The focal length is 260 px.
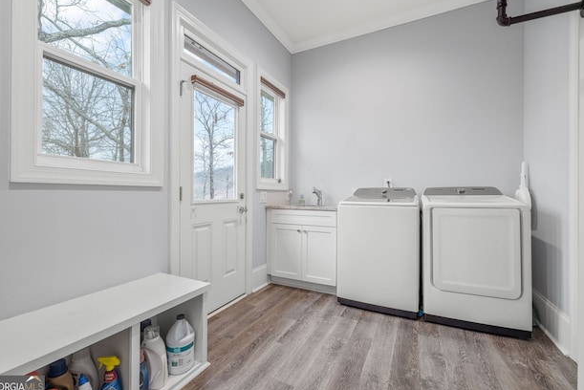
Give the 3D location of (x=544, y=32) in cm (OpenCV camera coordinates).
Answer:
(184, -118, 192)

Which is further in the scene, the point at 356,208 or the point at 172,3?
the point at 356,208

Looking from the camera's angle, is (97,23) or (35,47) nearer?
(35,47)

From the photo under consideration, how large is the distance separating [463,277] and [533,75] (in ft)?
5.63

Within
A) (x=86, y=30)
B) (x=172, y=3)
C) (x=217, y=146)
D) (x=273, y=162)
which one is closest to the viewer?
(x=86, y=30)

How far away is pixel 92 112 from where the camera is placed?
4.70ft

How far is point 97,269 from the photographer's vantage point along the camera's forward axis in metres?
1.38

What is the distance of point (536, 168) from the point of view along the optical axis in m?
2.06

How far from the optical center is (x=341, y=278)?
2342mm

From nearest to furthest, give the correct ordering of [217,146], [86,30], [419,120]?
[86,30] → [217,146] → [419,120]

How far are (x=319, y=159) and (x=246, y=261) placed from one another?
4.83 ft

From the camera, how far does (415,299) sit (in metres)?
2.08

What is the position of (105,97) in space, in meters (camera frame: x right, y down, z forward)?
(-1.07, -0.56, 1.50)

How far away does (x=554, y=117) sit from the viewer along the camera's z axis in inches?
70.1

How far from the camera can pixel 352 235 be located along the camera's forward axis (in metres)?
2.29

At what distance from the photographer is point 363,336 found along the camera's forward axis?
6.02ft

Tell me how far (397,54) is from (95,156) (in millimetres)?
2890

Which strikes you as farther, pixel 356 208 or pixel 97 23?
pixel 356 208

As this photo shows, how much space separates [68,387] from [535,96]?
11.1 feet

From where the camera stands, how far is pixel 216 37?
83.6 inches

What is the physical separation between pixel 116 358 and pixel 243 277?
1.42 m

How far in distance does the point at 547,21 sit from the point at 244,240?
290cm

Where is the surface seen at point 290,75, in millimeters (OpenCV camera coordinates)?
(-24, -1519, 3335)
